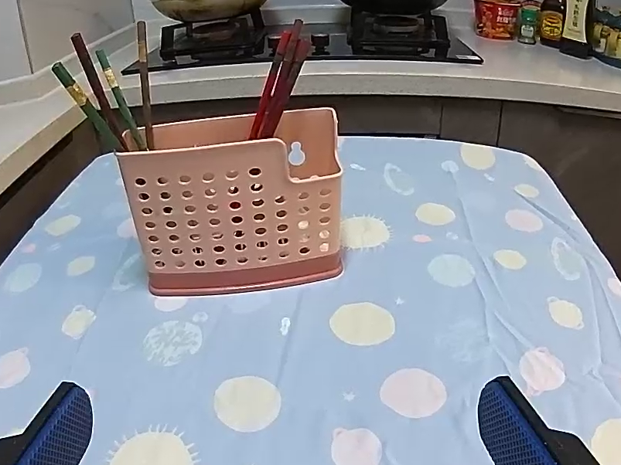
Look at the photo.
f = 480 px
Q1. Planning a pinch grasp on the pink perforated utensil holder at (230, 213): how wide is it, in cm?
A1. 16.6

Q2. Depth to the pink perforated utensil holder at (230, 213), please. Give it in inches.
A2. 14.6

